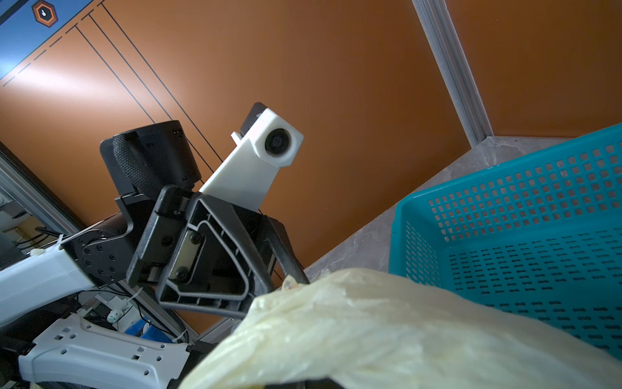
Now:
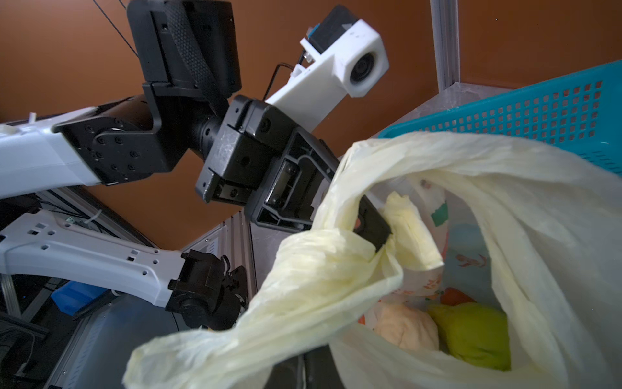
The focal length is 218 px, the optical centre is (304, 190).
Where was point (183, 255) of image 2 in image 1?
[188, 348]
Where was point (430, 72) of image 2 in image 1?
[455, 130]
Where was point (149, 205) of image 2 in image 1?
hidden
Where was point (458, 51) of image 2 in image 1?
[482, 107]
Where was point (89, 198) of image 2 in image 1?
hidden
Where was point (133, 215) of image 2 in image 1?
hidden
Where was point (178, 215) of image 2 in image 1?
hidden
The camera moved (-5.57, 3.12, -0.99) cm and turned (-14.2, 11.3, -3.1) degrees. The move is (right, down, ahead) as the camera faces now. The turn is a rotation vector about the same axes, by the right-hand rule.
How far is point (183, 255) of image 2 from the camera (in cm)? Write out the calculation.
Same point in image 1: (188, 348)
Lens distortion: small, but non-square pixels can throw off triangulation
Estimated depth ≈ 34.6 cm
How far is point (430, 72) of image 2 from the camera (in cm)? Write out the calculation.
Same point in image 1: (455, 130)
Lens distortion: small, but non-square pixels can throw off triangulation
Estimated depth ≈ 64.6 cm
